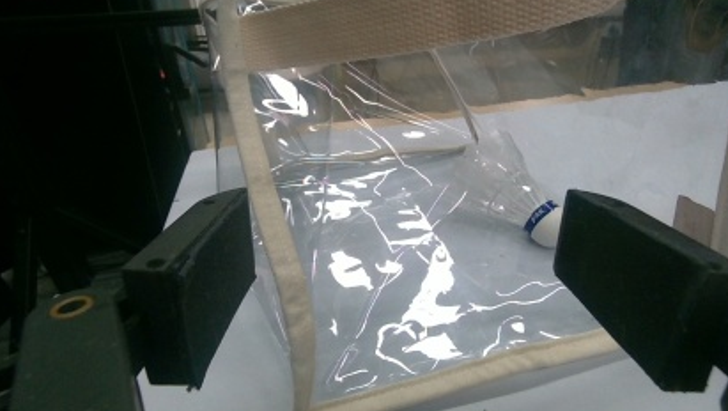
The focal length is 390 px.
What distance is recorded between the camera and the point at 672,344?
0.071m

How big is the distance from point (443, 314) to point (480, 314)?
0.019 metres

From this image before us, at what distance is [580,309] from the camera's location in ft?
0.668

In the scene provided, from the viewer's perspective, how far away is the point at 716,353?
69 mm

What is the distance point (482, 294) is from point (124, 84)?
1260 millimetres

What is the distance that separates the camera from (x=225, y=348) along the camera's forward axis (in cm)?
20.3

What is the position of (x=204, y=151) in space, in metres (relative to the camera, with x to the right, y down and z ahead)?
(-0.179, -0.061, 0.432)

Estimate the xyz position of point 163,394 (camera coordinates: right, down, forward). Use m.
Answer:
(-0.094, 0.089, 0.180)

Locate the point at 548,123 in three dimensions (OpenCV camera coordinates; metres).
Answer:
(0.230, -0.103, 0.477)

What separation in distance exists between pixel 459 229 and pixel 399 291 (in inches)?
3.03

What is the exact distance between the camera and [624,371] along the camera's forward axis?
167mm

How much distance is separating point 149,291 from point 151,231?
56.87 inches

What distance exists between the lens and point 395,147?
405mm

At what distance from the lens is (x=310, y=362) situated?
0.151 meters

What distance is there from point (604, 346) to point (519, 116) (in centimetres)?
39.3

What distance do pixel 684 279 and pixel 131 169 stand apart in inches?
55.53

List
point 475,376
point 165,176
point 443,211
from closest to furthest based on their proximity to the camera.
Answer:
point 475,376, point 443,211, point 165,176

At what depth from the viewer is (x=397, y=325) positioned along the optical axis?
0.654ft

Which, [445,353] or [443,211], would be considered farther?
[443,211]

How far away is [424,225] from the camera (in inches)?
10.83

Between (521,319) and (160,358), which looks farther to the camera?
(521,319)

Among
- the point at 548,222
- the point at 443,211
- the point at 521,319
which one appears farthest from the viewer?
the point at 443,211

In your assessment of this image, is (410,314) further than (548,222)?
No
